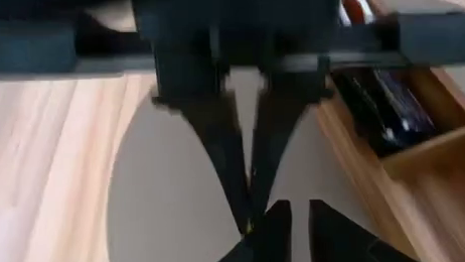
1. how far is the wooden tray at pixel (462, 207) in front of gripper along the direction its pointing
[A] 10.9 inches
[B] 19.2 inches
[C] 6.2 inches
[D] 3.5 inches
D
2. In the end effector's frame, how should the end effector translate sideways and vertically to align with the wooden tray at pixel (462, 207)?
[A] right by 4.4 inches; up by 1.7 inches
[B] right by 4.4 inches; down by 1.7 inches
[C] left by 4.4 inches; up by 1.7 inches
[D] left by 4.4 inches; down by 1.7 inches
B
